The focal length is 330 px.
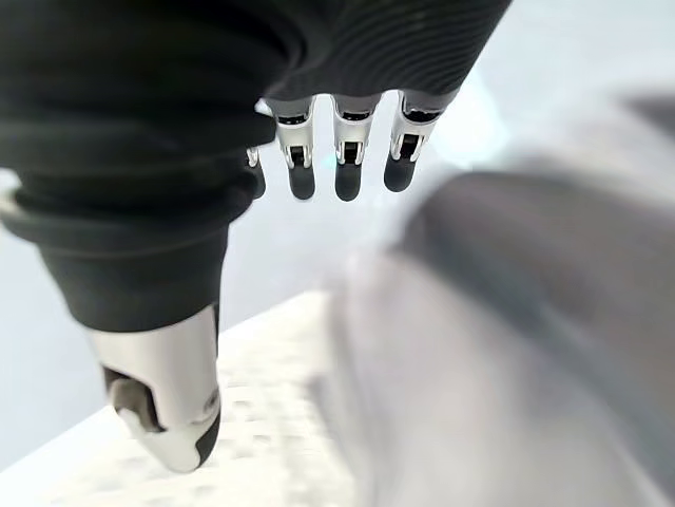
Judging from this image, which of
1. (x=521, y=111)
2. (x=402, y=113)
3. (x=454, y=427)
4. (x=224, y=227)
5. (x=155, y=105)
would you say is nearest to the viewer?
(x=155, y=105)

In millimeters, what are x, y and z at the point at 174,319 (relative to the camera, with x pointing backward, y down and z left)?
(-62, 9, 27)

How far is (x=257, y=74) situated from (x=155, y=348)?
51mm

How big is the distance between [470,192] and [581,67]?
151mm

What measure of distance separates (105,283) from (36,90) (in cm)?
2.8

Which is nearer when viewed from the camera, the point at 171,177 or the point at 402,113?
the point at 171,177

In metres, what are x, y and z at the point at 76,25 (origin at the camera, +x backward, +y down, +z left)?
(-0.035, -0.026, 0.026)

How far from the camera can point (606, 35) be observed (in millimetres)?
282

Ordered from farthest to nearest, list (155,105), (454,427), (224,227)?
(454,427) → (224,227) → (155,105)

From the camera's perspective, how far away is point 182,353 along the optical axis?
0.066 m

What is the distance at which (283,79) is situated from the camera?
69 mm

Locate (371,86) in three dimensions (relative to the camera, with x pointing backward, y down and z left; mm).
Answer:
(-82, -45, -13)

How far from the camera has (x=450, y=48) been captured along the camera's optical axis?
0.234 ft

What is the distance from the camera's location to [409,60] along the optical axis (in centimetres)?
7.5

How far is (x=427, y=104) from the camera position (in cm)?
10.2

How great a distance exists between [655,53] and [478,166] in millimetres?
174

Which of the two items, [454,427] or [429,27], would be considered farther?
[454,427]

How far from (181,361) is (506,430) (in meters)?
0.226

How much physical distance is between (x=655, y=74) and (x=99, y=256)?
0.424m

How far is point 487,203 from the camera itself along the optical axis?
0.891 ft

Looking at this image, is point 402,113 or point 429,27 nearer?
point 429,27

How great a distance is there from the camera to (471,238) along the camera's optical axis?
0.257 m

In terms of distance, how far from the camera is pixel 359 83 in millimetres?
80
